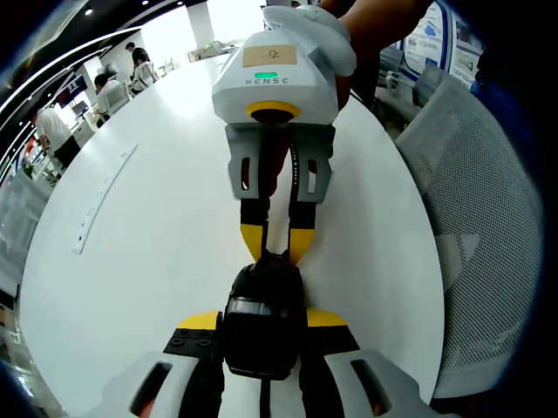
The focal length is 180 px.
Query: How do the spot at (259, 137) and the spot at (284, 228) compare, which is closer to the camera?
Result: spot at (259, 137)
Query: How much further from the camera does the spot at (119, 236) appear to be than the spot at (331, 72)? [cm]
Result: 14.5
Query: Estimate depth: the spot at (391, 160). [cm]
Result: 25.3
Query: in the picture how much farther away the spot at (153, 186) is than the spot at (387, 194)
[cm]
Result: 4.5
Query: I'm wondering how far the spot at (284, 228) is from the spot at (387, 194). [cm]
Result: 15.5
